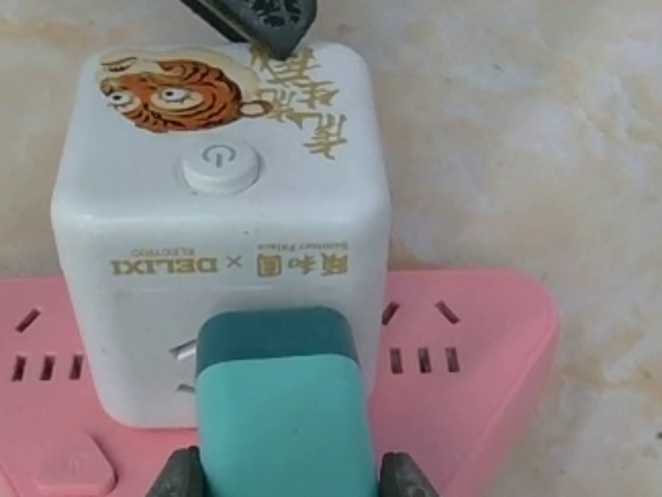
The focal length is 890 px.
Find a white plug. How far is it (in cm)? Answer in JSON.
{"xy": [219, 185], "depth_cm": 14.2}
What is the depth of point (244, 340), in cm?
14.3
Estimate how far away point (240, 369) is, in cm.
13.9
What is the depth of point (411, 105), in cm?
25.1
